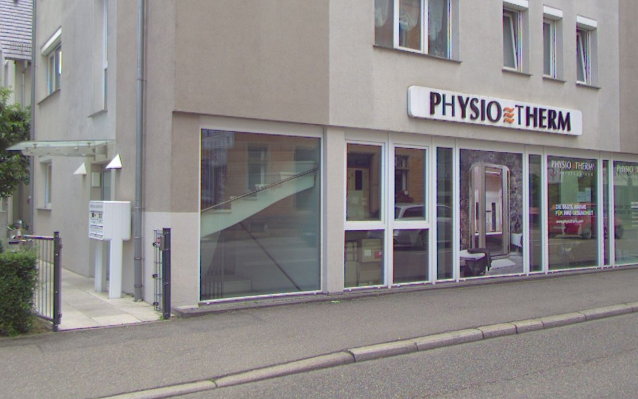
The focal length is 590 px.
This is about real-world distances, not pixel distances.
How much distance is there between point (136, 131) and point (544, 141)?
28.0 feet

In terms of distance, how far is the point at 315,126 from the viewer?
30.4ft

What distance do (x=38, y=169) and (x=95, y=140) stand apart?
592 cm

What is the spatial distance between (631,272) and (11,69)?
852 inches

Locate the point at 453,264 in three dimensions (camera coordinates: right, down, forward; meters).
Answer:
(2.43, 1.14, 11.18)

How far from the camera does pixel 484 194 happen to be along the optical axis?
38.6ft

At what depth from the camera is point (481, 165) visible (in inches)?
460

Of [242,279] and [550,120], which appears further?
[550,120]

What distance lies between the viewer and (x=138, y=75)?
332 inches

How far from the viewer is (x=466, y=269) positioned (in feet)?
37.1

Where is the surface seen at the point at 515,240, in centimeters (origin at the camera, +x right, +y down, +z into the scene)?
(390, 79, 1234)

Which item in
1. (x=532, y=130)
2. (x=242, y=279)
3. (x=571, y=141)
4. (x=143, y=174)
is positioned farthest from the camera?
(x=571, y=141)

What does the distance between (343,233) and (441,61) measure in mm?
3516

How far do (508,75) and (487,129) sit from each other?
4.08 feet

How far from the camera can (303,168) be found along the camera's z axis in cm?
928

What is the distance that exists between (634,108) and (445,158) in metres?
6.34

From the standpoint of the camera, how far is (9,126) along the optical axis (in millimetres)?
20853

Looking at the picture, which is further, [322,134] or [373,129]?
[373,129]

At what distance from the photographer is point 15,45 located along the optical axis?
2201cm

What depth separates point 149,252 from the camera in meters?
8.13

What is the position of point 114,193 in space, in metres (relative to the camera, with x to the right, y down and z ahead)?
(-3.37, -0.09, 9.43)

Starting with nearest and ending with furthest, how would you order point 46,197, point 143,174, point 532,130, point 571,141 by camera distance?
point 143,174, point 532,130, point 571,141, point 46,197

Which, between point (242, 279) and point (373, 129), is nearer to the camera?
point (373, 129)
